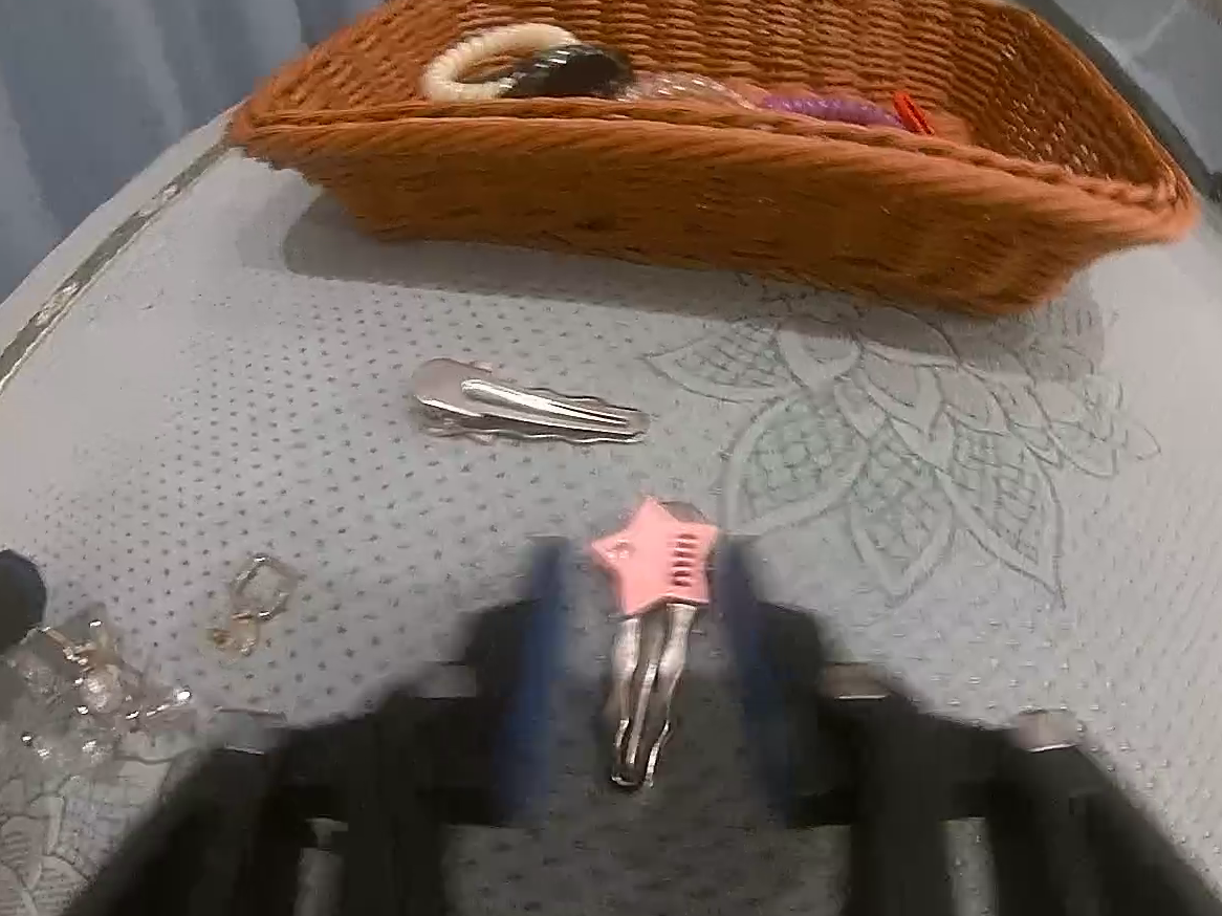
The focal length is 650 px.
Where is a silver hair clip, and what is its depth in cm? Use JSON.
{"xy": [460, 398], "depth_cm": 14.9}
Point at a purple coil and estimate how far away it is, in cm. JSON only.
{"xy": [845, 105], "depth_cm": 20.6}
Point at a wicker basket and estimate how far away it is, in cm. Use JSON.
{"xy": [1060, 180], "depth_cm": 11.8}
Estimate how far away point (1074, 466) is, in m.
0.141
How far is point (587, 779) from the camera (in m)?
0.100
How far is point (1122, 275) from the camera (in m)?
0.200
